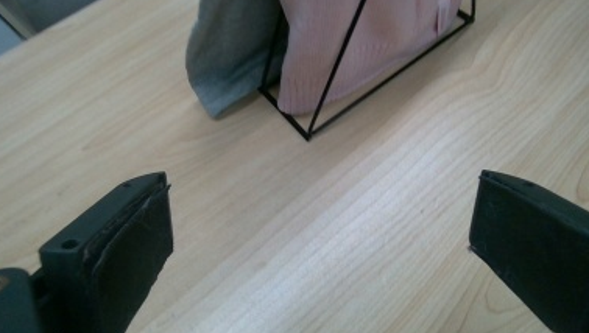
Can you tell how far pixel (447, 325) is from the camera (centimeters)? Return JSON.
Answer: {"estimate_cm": 20.1}
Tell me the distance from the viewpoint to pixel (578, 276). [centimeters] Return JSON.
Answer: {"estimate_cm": 6.7}
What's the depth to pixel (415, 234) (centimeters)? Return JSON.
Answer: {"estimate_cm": 22.8}
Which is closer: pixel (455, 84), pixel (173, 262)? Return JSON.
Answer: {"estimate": "pixel (173, 262)"}
